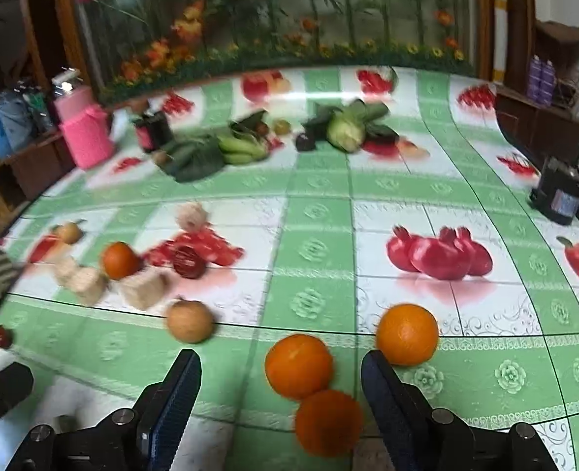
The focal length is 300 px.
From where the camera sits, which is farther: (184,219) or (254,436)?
(184,219)

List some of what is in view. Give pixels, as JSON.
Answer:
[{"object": "small black box", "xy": [561, 190]}]

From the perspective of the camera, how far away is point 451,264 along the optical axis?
20.1cm

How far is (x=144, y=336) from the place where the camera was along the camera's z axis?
17.2cm

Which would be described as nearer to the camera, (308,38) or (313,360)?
(313,360)

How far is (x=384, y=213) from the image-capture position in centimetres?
25.3

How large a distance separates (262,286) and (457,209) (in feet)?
0.633

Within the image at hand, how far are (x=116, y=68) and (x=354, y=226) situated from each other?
1467 mm

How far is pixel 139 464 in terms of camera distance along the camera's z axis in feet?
0.170

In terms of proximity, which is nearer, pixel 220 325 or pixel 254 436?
pixel 254 436

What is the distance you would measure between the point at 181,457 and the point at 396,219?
0.752 ft

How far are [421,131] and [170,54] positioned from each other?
113.6cm

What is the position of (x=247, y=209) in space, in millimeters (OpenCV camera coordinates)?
(-37, -23, 271)

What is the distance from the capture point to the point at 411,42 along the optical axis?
3.398ft

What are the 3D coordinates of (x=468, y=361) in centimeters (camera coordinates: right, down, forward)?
(10.4, 6.7, 14.1)

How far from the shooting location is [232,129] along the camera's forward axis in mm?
366

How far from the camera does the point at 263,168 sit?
1.106ft

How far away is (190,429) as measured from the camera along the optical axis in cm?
12.3
